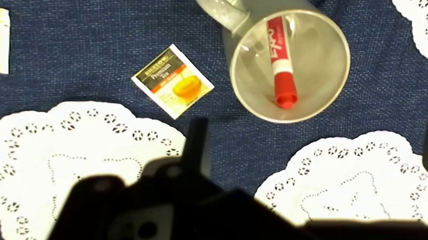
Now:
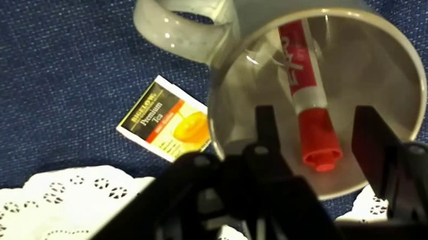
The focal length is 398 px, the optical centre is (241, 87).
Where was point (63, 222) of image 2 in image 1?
[68, 148]
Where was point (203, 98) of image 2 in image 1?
[200, 66]
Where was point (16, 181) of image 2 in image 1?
[41, 106]
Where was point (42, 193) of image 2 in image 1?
[61, 120]
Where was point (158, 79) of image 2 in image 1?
[171, 46]
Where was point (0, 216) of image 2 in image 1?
[18, 135]
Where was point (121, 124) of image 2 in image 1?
[135, 76]
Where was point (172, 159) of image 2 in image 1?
[166, 108]
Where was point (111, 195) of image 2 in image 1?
[114, 129]
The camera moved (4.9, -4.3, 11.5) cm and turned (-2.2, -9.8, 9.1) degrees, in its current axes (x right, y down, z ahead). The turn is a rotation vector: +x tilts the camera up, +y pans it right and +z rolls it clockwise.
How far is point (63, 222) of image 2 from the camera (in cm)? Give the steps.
In image 1: (68, 148)
Lens distortion: small
Corrected for the turn = (68, 148) rotated by (2.2, 9.8, -9.1) degrees = (154, 149)
Parallax in x = 154 − 63 = 91 px
Pixels from centre = 154 − 241 = -87 px
Depth = (focal length × move right − pixels from centre × move ahead) / parallax = (398 × 4.9 − (-87) × 11.5) / 91 = (1950.2 − (-1000.5)) / 91 = 2950.7 / 91 = 32.4 cm
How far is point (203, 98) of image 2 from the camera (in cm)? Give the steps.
In image 1: (200, 66)
Lens distortion: small
Corrected for the turn = (200, 66) rotated by (2.2, 9.8, -9.1) degrees = (264, 52)
Parallax in x = 264 − 203 = 61 px
Pixels from centre = 264 − 241 = 23 px
Depth = (focal length × move right − pixels from centre × move ahead) / parallax = (398 × 4.9 − 23 × 11.5) / 61 = (1950.2 − 264.5) / 61 = 1685.7 / 61 = 27.6 cm
